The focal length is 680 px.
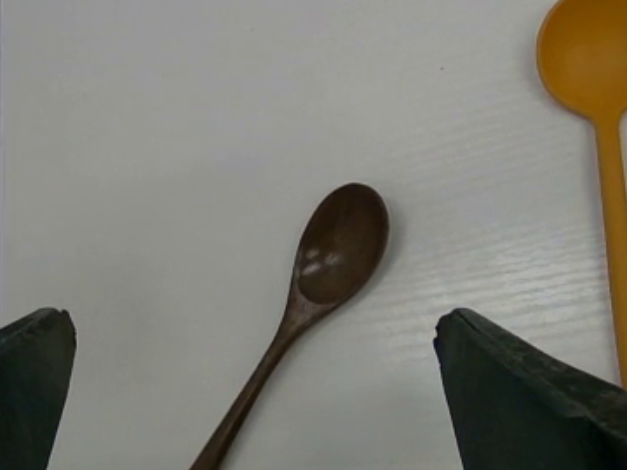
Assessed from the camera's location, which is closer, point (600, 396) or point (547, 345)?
point (600, 396)

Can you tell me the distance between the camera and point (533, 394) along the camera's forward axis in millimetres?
95

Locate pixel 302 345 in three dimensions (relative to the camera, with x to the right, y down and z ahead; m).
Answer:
(-0.005, 0.044, 0.272)

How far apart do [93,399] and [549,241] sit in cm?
20.7

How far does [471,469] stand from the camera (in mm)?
126

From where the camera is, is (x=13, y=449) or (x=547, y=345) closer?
(x=13, y=449)

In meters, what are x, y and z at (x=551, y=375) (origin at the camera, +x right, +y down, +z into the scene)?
(0.035, 0.020, 0.101)

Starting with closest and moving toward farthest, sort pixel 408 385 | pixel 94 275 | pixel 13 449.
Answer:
pixel 13 449, pixel 408 385, pixel 94 275

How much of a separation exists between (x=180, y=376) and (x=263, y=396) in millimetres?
41

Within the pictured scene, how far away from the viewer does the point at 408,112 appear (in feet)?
0.89

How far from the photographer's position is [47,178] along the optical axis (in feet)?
1.11

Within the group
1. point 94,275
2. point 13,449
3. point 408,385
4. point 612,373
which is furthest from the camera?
point 94,275

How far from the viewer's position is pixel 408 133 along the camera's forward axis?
0.27 meters

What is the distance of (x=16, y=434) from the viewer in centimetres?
11.6

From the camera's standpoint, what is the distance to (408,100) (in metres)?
0.27

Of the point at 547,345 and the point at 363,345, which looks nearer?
the point at 547,345

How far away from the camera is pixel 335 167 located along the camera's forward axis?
28.0 centimetres

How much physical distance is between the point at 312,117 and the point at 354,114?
19 millimetres

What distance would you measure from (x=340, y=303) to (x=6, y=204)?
196 mm

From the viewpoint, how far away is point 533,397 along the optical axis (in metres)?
0.10

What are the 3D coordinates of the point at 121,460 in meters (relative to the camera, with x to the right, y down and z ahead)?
(-0.085, 0.099, 0.294)

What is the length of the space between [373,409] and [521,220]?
88mm

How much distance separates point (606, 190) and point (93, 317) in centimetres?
22.3
